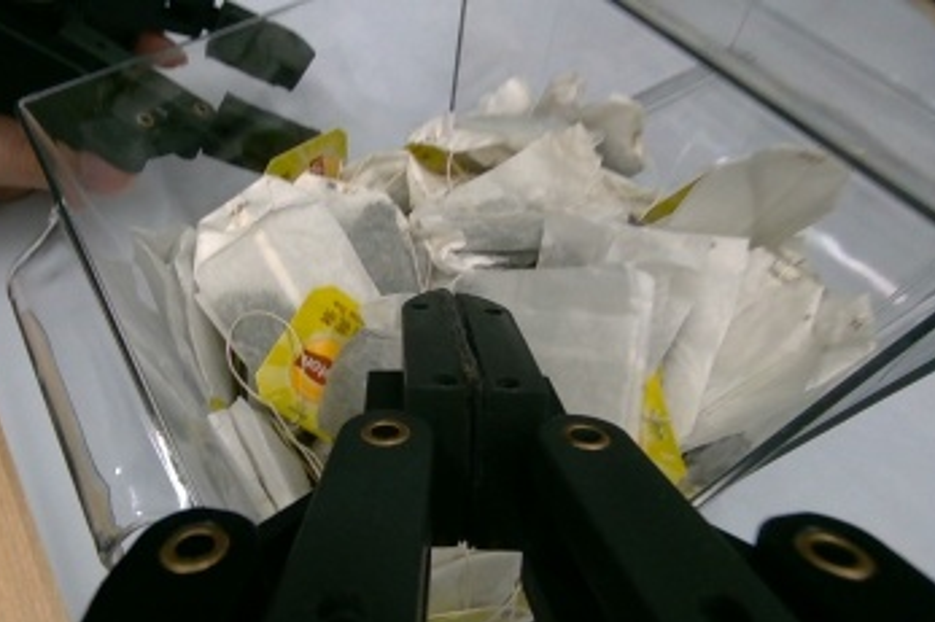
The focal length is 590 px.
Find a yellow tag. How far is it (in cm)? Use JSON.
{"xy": [327, 321], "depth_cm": 13.8}
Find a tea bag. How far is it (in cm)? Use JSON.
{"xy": [580, 308], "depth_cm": 12.6}
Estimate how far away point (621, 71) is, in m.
0.276
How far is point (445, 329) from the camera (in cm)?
9.9
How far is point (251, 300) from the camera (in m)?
0.147
